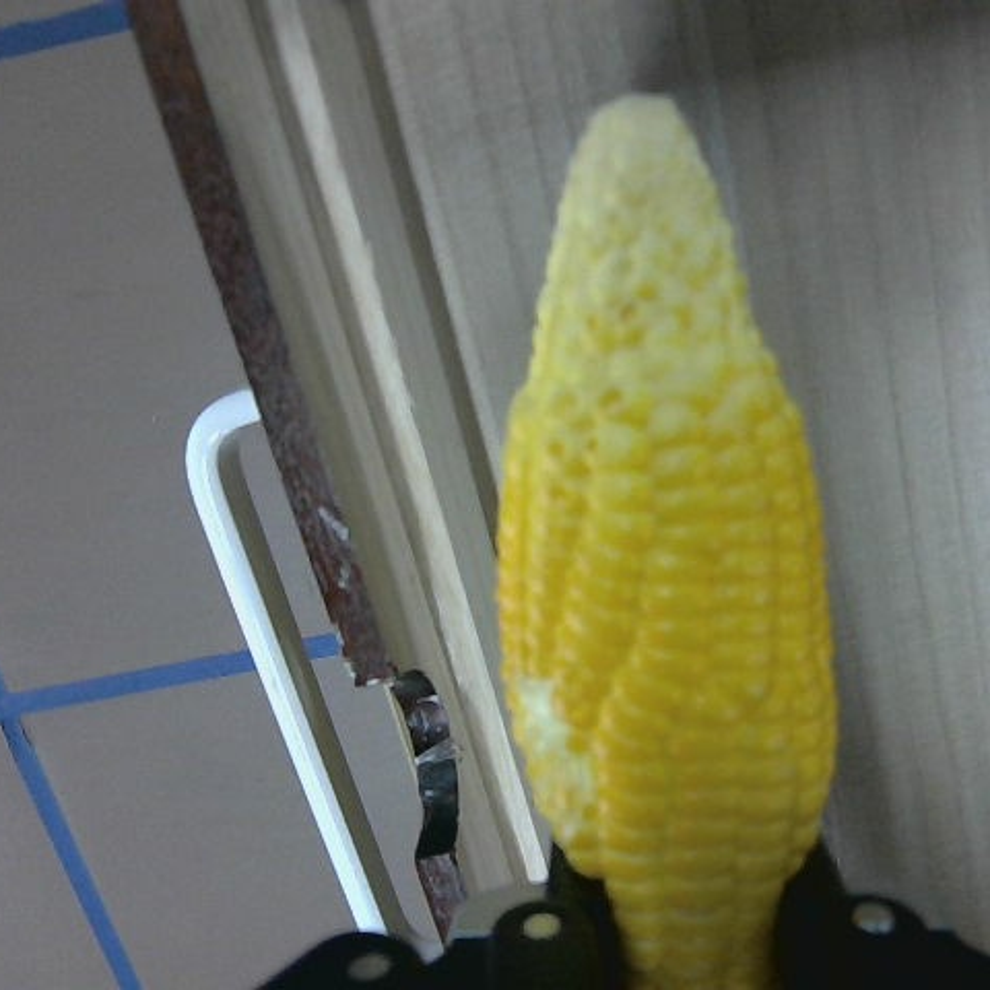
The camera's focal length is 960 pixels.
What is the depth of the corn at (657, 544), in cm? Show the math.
True size ≈ 4.1 cm
Endpoints: (499, 555), (820, 533)
Size in pixels = √((820 - 499)² + (555 - 533)²) = 322 px
Distance from the camera = focal length × true size / size in pixels = 960 × 4.1 / 322 = 12.2 cm
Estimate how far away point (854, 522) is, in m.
0.249
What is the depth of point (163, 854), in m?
0.425
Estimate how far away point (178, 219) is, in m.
0.340
